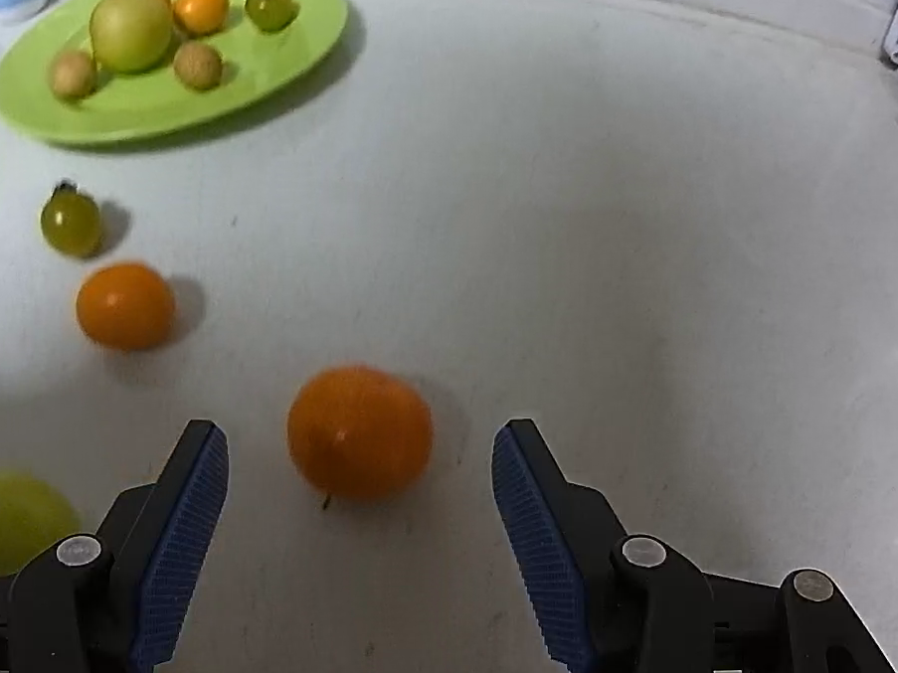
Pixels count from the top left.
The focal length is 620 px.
<question>Splitting the image with a vertical line between the green tomato near x=72, y=223 and the orange near x=359, y=428, is the green tomato near x=72, y=223 in the left or right part?</question>
<answer>left</answer>
<question>After rotating the image 360 degrees, does the green tomato near x=72, y=223 appear to the left of the orange near x=359, y=428?</question>
<answer>yes</answer>
<question>To keep the part of the green plate near x=143, y=105 in view, which half of the photo should you cover, the right or left?</question>
<answer>right</answer>
<question>Sorting objects by depth in ascending order, with depth measured from the camera, which comes last, the orange near x=359, y=428 or the green tomato near x=72, y=223?</question>
<answer>the green tomato</answer>
<question>If this image were a map with north pointing down, which of the green tomato near x=72, y=223 or the orange near x=359, y=428 would lie further north?</question>
<answer>the orange</answer>
<question>Using screen coordinates where y increases downward, is the dy needed to move a cursor from the green tomato near x=72, y=223 to the orange near x=359, y=428 positive or negative?</question>
<answer>positive</answer>
